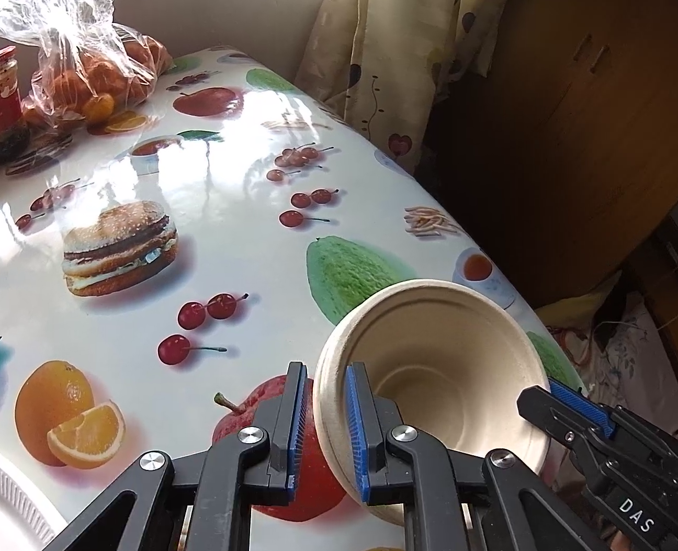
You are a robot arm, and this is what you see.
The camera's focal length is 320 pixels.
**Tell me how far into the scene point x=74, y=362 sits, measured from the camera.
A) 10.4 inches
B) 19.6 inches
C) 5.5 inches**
C)

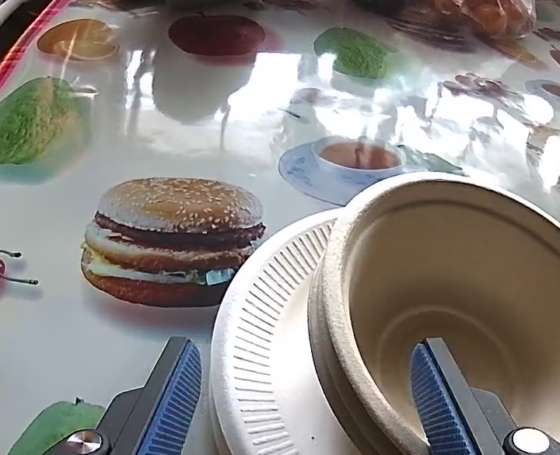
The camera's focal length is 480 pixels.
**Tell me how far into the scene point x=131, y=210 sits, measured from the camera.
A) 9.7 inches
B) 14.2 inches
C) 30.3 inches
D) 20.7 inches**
A)

